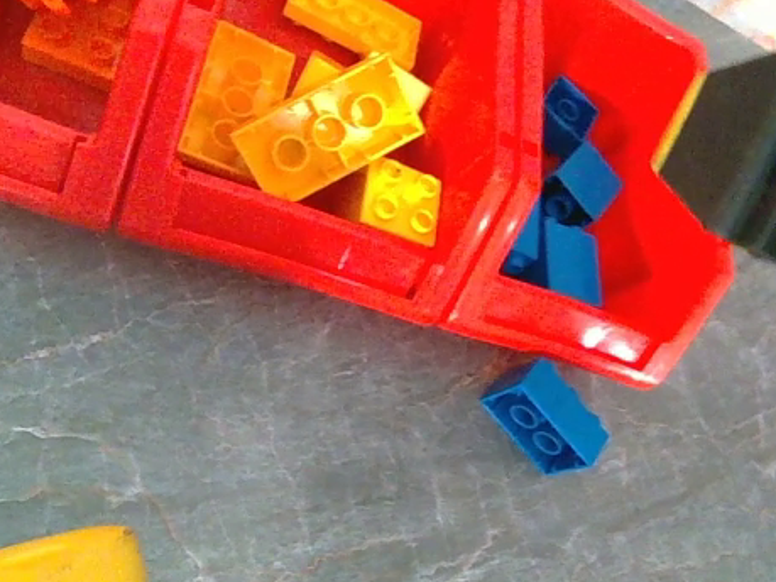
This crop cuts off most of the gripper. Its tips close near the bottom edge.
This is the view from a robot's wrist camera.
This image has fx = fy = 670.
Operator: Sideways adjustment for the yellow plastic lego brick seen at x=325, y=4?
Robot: left 6.6 centimetres
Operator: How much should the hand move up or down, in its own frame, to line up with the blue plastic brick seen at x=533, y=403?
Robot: down 8.8 centimetres
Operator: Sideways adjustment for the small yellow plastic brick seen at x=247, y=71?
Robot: left 8.6 centimetres
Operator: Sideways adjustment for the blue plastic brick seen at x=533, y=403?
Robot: right 3.0 centimetres
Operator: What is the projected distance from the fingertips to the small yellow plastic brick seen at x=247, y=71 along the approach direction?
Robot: 20.4 centimetres
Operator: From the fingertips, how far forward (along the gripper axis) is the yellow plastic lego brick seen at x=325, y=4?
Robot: 27.0 centimetres
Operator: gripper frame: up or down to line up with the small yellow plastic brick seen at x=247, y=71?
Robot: up
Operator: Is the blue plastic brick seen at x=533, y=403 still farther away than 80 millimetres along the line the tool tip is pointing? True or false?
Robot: true
